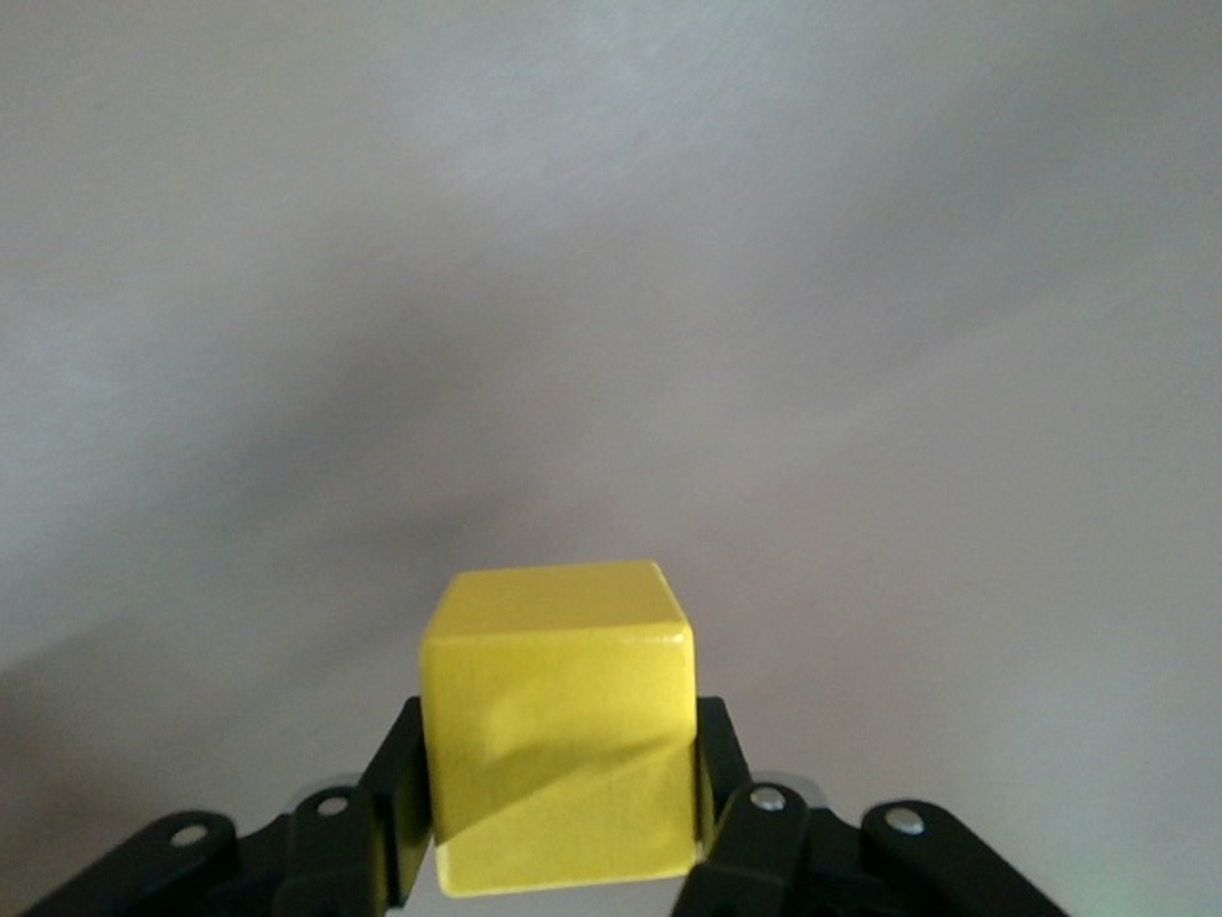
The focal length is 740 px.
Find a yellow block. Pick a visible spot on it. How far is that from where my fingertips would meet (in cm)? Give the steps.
Where the fingertips would meet: at (567, 730), depth ≈ 16.4 cm
Yellow block: at (558, 669), depth ≈ 12.9 cm
Ahead = object depth - fingertip depth = 12.9 - 16.4 = -3.5 cm
Right of the fingertips ≈ 0.1 cm
Down from the fingertips ≈ -2.3 cm
Total distance = sqrt(ahead^2 + right^2 + down^2) = sqrt((-3.5)^2 + 0.1^2 + (-2.3)^2) = 4.2 cm
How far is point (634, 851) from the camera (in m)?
0.135
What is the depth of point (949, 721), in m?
0.403
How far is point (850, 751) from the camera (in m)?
0.402
